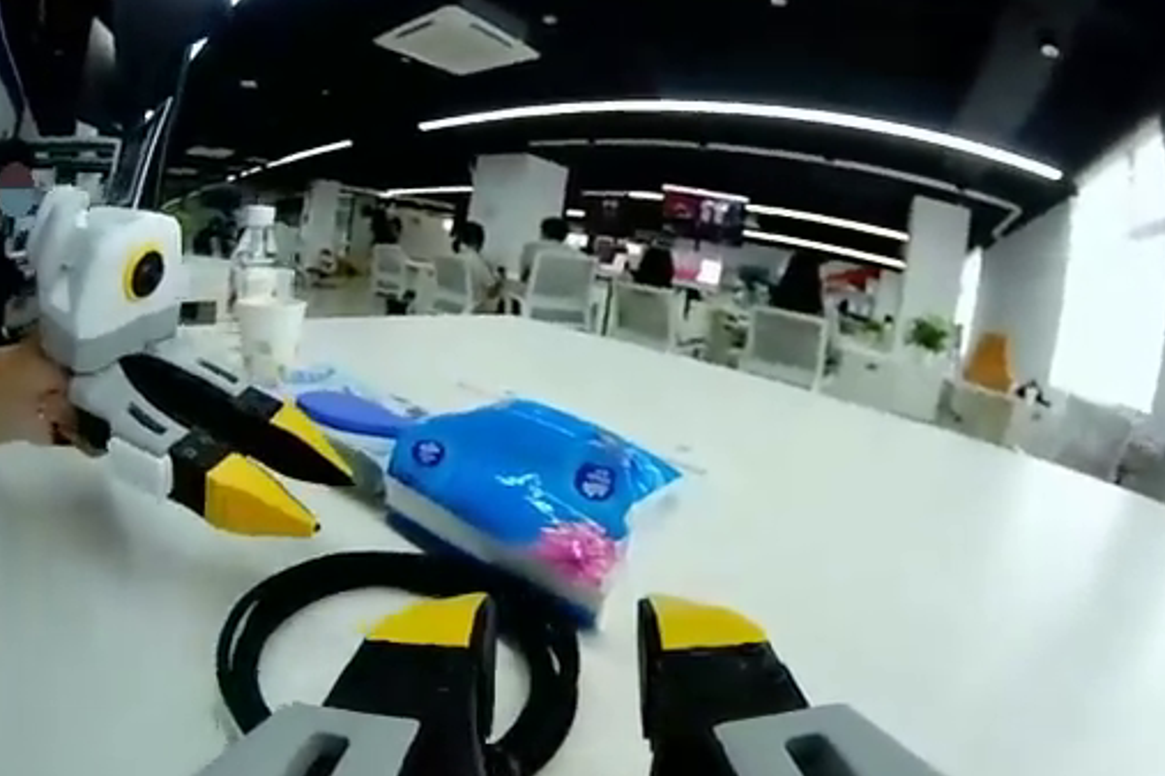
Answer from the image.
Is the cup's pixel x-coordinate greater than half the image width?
no

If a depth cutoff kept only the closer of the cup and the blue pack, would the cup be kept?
no

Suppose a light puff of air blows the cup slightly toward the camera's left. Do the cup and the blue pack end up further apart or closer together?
further apart

